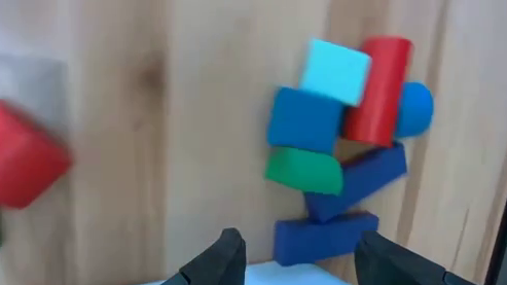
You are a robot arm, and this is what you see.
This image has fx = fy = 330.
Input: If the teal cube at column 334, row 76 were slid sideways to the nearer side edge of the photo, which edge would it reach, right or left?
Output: Right
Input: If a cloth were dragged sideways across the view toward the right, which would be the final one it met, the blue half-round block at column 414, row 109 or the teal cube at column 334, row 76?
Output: The blue half-round block
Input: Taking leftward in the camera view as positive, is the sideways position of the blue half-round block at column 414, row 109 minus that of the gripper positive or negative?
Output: Negative
